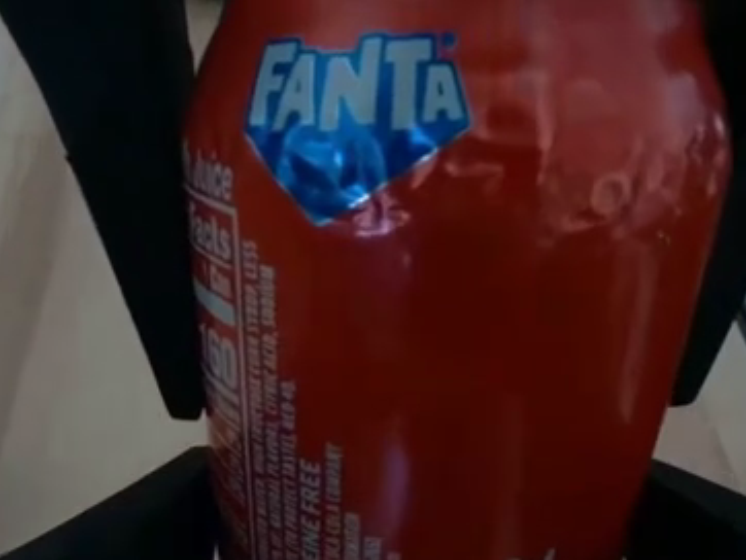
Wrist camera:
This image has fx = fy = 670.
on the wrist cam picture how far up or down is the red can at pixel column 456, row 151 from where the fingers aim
up 0.054 m
